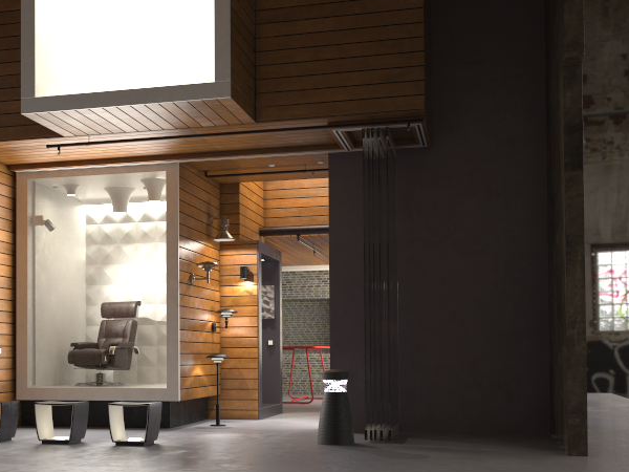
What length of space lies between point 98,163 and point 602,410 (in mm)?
8093

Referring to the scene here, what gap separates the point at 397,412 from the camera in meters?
9.52

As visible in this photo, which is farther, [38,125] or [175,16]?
[175,16]

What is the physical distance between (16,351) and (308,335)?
10.5 meters

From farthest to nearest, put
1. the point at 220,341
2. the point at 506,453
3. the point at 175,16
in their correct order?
the point at 220,341 > the point at 175,16 > the point at 506,453

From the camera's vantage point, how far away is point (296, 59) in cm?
907

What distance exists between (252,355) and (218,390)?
3.68 ft

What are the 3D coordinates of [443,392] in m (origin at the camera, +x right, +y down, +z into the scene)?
(1.36, 1.65, 9.82)

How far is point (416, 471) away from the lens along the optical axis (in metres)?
6.57

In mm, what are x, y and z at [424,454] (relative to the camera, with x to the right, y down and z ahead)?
(911, 1812, 7678)

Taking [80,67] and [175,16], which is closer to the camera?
[80,67]

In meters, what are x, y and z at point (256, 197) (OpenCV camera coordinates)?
(-0.81, -0.53, 13.04)

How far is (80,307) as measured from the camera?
39.6 feet

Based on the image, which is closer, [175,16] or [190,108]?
[190,108]

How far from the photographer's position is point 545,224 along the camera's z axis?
32.4 ft

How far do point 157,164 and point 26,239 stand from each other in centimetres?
182

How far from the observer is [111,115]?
8657mm

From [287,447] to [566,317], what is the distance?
264cm

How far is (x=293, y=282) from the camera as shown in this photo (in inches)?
782

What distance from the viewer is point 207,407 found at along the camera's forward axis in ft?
38.7

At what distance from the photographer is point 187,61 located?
10106mm

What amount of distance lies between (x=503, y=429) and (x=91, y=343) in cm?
518

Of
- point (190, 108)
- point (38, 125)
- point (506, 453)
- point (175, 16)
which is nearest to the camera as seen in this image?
point (506, 453)
